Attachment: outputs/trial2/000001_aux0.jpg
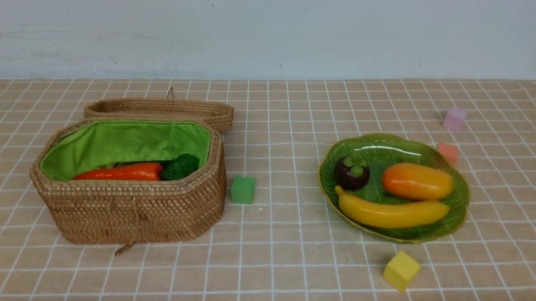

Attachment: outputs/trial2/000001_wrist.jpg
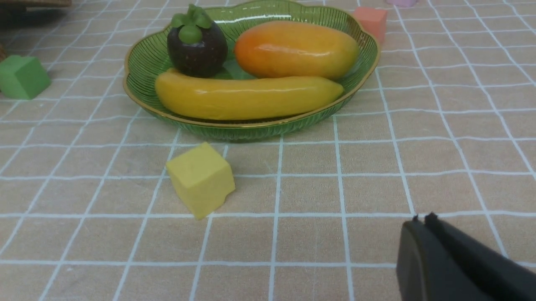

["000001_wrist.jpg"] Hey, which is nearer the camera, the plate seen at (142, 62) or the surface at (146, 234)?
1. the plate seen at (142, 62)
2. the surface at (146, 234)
2.
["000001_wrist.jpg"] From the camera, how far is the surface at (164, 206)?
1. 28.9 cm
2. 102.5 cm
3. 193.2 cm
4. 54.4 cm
1.
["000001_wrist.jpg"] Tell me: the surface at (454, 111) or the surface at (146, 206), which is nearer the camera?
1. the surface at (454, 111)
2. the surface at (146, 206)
2.
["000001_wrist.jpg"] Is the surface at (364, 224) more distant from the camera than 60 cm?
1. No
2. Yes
1.
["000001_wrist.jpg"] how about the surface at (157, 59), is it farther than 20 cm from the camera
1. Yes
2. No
1.
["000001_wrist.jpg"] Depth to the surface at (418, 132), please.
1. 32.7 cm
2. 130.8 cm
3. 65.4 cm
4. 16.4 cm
1.
